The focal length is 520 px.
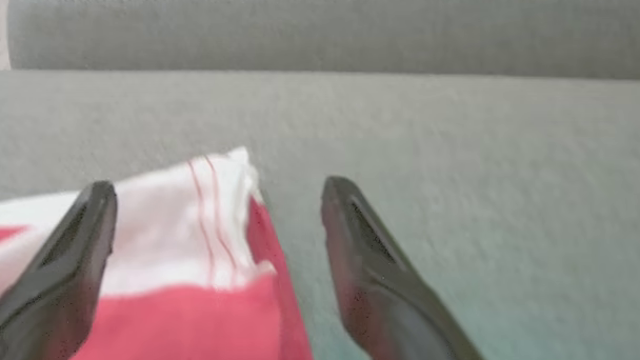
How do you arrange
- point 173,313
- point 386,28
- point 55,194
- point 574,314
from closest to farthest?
point 173,313, point 574,314, point 55,194, point 386,28

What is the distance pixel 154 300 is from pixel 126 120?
3.77 inches

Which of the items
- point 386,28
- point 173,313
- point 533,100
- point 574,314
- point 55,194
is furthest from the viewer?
point 386,28

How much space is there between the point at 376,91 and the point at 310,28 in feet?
0.473

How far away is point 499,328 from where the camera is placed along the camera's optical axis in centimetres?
14.5

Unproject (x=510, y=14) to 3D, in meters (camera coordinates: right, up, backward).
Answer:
(0.113, 0.101, -0.337)

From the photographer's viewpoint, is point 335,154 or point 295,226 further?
point 335,154

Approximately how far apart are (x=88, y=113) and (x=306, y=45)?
7.14 inches

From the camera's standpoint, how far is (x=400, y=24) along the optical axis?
0.342 metres

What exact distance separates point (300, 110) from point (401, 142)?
0.041m

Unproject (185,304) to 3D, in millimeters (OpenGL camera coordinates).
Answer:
(-34, -32, -131)

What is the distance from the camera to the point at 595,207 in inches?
6.93

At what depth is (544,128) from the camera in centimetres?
20.2

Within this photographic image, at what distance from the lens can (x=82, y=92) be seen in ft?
0.707

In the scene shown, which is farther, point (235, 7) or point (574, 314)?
point (235, 7)

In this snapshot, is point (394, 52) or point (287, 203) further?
point (394, 52)

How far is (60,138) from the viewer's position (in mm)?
192

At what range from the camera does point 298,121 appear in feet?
0.663

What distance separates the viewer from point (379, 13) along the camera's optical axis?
1.113 ft

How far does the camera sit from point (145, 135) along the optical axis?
0.194 metres

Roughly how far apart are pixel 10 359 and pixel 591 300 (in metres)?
0.142

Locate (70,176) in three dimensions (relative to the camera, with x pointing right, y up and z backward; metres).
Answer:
(-0.091, 0.001, -0.176)

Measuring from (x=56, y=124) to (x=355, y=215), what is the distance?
0.510 ft
